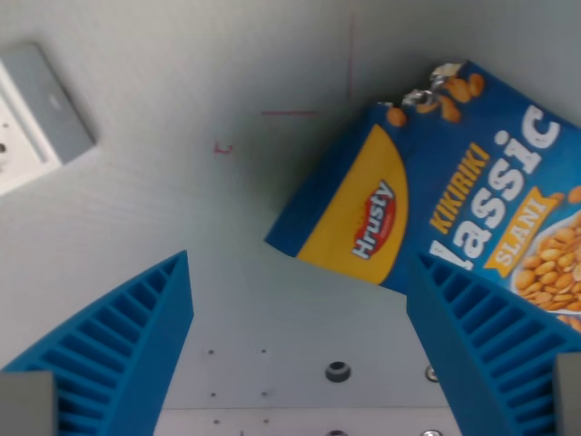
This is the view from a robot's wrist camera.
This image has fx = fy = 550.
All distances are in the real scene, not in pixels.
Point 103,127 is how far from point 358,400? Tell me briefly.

I get 25.3 cm.

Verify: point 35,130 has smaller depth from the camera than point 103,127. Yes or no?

yes

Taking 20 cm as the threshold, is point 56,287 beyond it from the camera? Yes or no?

yes

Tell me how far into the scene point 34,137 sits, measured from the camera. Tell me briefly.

27.5 cm or so.

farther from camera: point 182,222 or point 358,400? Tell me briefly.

I'd go with point 358,400.

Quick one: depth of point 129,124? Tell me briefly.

31.8 cm from the camera.

